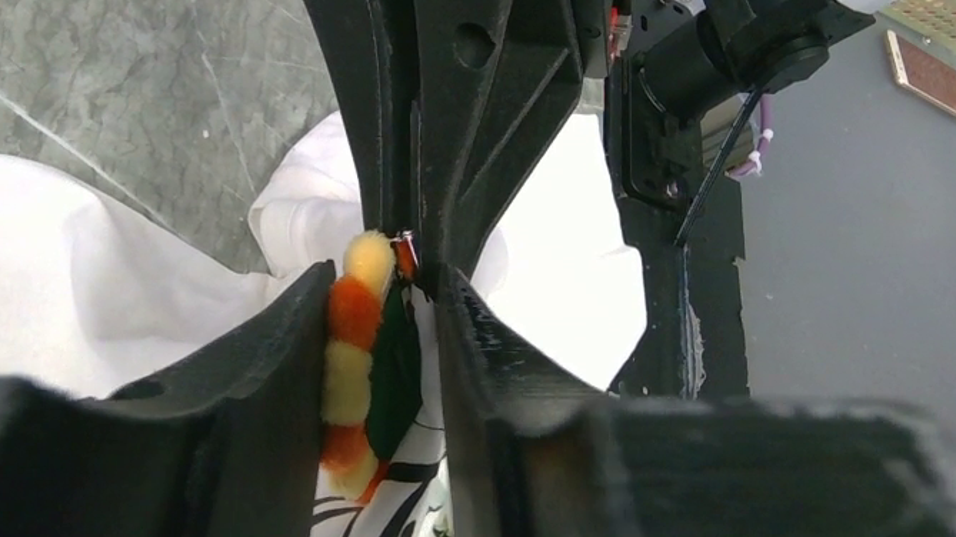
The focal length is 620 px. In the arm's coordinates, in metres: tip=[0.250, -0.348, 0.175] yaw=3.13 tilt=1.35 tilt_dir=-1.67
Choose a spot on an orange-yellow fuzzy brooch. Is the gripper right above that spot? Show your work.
Orange-yellow fuzzy brooch: at (356, 353)
Going straight down, the gripper lands at: (387, 279)
Gap right in the image: about -0.010 m
Gap up in the image: about -0.020 m
Image right, in the arm's axes = (cos(yaw), sin(yaw)) = (cos(3.13), sin(3.13)) = (-1.000, 0.012)
Image up, in the arm's axes = (-sin(yaw), cos(yaw)) = (-0.012, -1.000)
Move = gap right * image right + gap up * image up = -0.010 * (-1.000, 0.012) + (-0.020) * (-0.012, -1.000) = (0.010, 0.020) m
New position = tip + move = (0.250, -0.348) + (0.010, 0.020) = (0.260, -0.328) m
Length of the move = sqrt(0.010^2 + 0.020^2) = 0.022 m
Lined up (within 0.02 m)? 0.022 >= 0.02, so no
